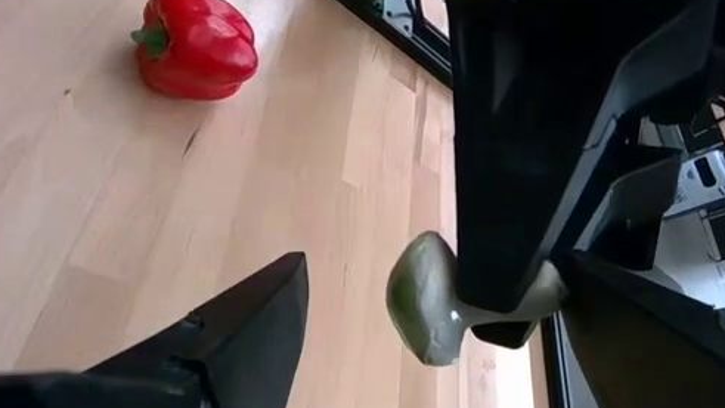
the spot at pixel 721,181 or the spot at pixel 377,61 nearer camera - the spot at pixel 377,61
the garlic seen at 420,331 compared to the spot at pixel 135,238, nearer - the garlic seen at 420,331
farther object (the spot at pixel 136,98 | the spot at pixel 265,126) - the spot at pixel 265,126
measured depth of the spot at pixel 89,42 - 0.375 meters
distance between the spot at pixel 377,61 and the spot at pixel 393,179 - 0.180 meters
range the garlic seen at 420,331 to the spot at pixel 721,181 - 2.549 meters
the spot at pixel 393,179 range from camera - 0.556 meters
